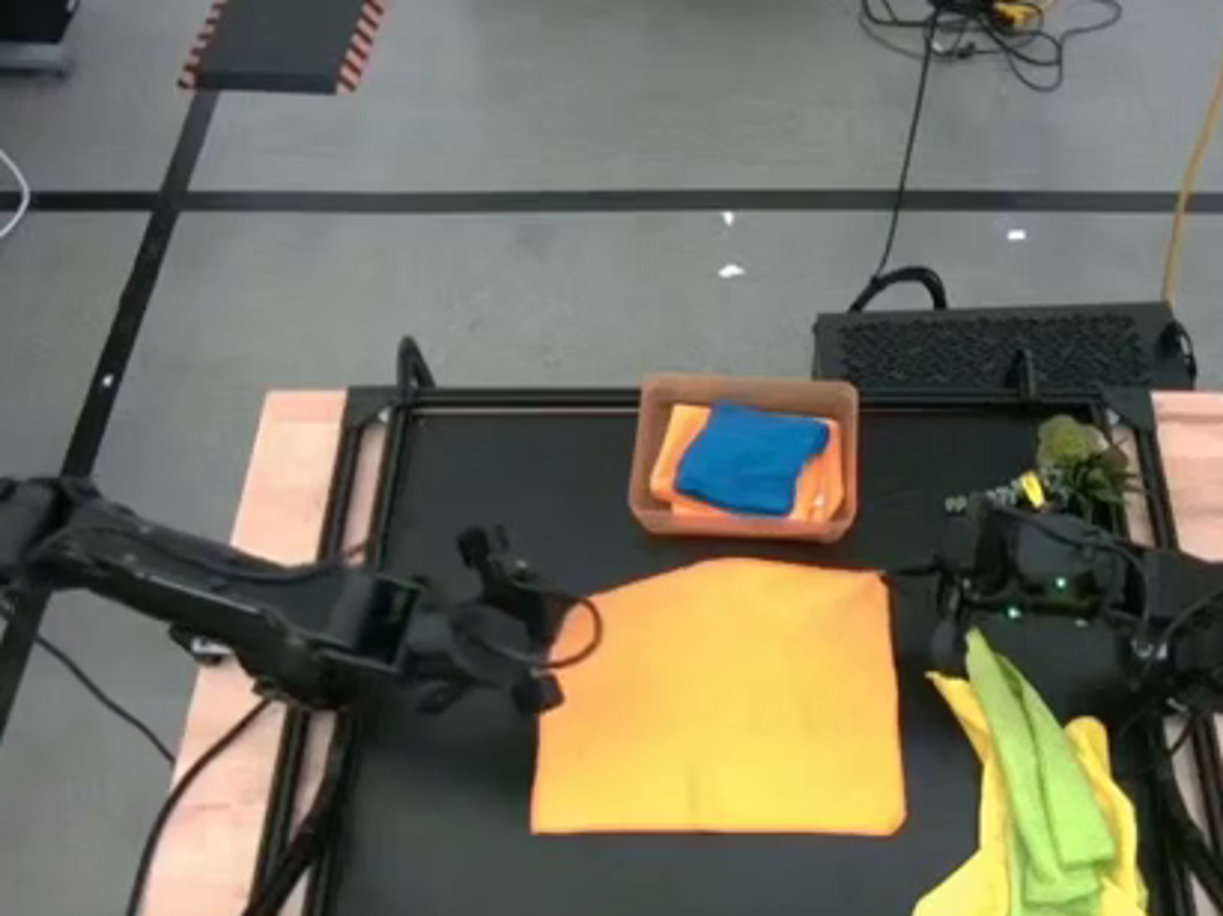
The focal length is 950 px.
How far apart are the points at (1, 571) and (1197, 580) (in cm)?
93.5
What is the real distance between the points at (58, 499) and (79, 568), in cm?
6.7
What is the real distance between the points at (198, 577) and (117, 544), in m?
0.058
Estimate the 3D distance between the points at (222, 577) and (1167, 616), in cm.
75.8
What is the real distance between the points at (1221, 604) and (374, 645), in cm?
68.9
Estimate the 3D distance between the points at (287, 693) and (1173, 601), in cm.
80.9
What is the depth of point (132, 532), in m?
0.697
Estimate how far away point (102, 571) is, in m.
0.699
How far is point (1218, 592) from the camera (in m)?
0.786
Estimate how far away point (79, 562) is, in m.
0.690
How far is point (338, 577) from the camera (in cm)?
74.0
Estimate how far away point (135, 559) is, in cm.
69.3
